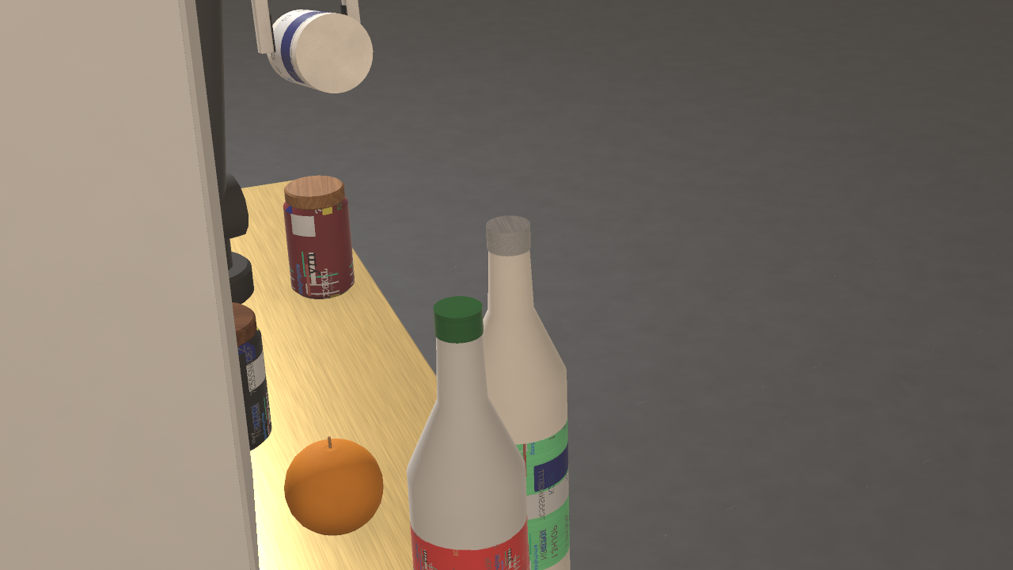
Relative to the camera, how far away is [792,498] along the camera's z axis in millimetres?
2340

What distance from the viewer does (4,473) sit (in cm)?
102.5

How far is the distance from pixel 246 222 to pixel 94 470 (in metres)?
0.607

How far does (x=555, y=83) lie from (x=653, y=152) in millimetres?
583

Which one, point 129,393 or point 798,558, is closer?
point 129,393

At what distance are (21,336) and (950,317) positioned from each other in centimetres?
218.6

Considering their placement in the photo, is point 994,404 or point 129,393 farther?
point 994,404

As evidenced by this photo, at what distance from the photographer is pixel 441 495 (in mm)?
955

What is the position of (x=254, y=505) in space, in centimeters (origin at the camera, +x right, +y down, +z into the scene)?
(-20.7, 18.1, 127.1)

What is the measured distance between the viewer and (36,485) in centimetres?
103.3

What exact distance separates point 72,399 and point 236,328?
0.317 m

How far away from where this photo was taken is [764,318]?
2.879m

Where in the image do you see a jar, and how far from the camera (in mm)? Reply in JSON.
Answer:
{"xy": [318, 237], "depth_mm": 1604}

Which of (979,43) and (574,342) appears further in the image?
(979,43)

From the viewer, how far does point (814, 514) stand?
2.299m

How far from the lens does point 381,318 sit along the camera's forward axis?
159.5cm

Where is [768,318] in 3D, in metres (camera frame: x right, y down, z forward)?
(0.487, 0.063, 2.878)

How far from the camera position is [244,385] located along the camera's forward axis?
4.374 feet
